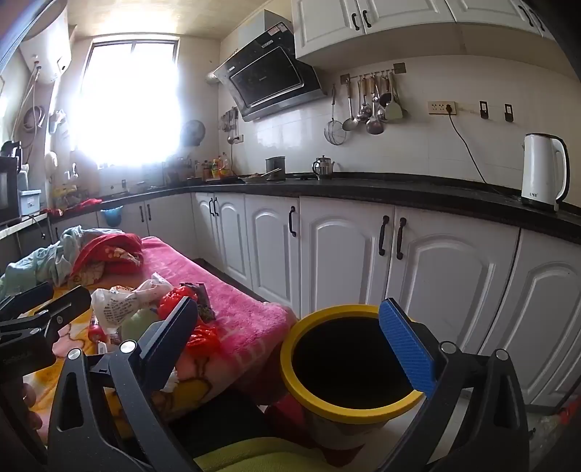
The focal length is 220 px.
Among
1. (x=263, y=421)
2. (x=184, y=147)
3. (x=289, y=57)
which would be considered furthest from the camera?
(x=184, y=147)

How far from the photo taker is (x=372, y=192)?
0.638 metres

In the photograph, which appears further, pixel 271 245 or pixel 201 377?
pixel 271 245

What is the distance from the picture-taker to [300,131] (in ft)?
4.910

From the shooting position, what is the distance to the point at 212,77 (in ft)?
6.484

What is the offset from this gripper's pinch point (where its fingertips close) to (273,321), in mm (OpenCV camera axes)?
(-28, 104, 232)

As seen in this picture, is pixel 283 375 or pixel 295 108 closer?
pixel 283 375

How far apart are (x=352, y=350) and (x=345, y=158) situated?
1.153 m

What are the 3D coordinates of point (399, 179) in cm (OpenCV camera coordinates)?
(59.6, -31.6, 107.1)

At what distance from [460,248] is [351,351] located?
403 millimetres

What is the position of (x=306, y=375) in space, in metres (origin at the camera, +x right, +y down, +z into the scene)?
(0.040, 0.311, 0.437)

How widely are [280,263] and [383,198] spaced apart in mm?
615

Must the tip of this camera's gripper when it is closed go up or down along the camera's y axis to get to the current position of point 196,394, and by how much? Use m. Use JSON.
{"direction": "down", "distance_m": 0.171}

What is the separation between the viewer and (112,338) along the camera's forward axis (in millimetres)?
250

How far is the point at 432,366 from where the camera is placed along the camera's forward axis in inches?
2.27

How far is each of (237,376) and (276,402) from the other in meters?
0.272

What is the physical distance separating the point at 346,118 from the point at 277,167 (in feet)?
1.815

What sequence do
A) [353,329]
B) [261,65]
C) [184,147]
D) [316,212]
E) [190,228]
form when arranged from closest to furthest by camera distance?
[353,329] → [316,212] → [261,65] → [190,228] → [184,147]

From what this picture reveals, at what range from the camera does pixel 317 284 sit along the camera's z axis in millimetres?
924

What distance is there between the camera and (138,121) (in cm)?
167.4

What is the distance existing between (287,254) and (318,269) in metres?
0.185

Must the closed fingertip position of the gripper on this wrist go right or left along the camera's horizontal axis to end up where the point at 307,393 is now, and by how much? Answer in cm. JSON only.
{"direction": "right", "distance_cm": 2.5}

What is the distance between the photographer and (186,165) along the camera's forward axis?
82.22 inches

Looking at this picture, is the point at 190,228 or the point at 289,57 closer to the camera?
the point at 289,57

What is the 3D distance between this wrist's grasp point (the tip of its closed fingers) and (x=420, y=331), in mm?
76

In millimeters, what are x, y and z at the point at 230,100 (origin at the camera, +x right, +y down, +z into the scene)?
(-636, -1516, 2045)

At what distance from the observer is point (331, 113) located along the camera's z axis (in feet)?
4.150
